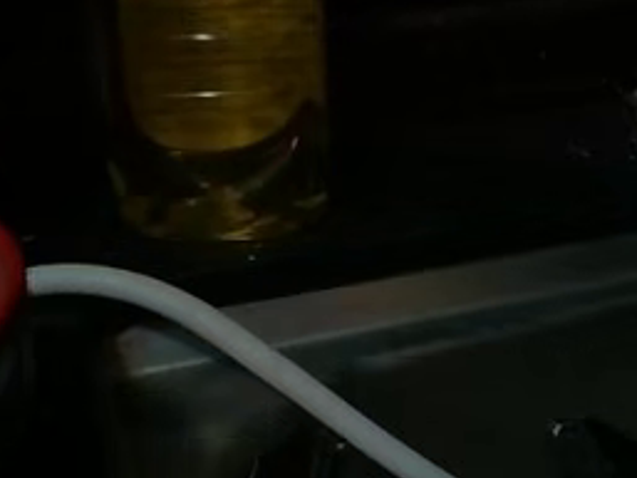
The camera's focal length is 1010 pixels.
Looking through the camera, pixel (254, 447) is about 345 mm away.
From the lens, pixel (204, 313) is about 351 mm away.
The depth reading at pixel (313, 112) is 390 mm.
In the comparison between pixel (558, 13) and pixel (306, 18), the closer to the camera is pixel (306, 18).
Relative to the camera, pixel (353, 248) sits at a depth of 388 mm.
